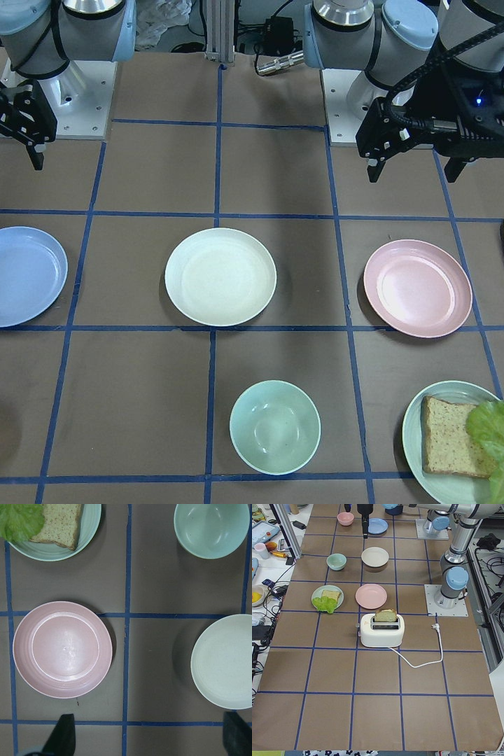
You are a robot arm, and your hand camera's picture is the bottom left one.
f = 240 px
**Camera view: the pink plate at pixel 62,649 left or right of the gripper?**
left

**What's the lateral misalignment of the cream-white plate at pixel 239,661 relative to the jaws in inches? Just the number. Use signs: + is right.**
8.6

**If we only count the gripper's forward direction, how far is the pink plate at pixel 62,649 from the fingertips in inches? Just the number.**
13.8

